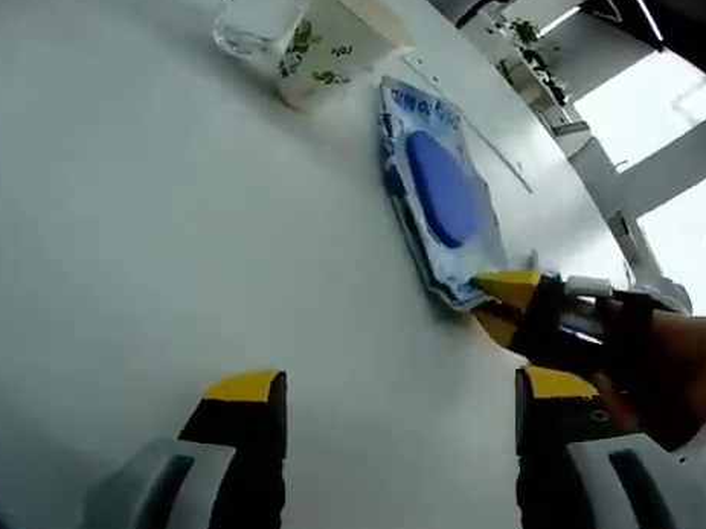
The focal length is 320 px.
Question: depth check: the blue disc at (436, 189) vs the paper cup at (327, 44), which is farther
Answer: The blue disc is farther.

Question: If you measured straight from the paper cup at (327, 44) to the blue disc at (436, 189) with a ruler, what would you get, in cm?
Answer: Around 13.8 cm, point to point.

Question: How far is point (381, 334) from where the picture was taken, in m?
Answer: It's roughly 0.174 m from the lens.

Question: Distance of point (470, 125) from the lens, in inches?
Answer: About 15.3 in.

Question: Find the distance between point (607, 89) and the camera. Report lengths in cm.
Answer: Maybe 269.7 cm.

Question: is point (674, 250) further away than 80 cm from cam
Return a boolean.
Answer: true

